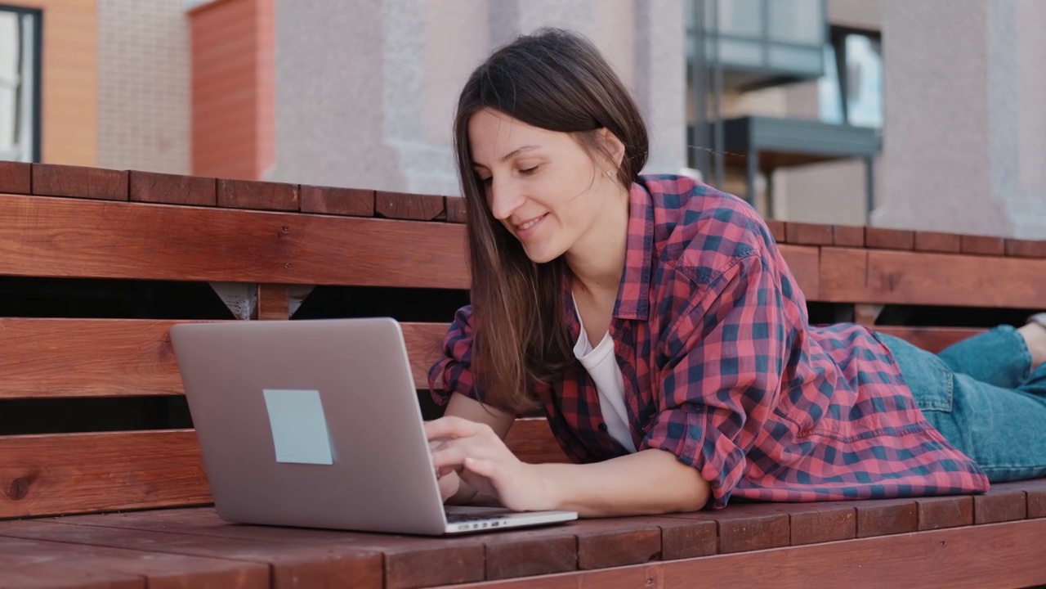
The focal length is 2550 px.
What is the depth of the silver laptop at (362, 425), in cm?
247.4
